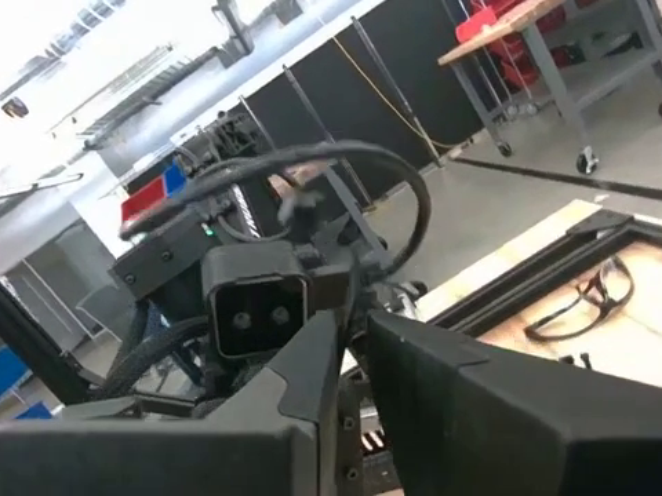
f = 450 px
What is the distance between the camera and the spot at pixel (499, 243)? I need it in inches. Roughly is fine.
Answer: 104 in.
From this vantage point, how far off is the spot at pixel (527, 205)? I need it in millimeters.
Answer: 2851 mm.
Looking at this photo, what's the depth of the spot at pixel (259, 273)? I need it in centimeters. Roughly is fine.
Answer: 20 cm.
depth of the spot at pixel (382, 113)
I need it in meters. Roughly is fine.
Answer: 4.51 m.
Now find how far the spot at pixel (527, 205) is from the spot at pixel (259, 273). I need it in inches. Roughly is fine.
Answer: 116 in.
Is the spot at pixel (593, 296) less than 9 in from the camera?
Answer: Nope.
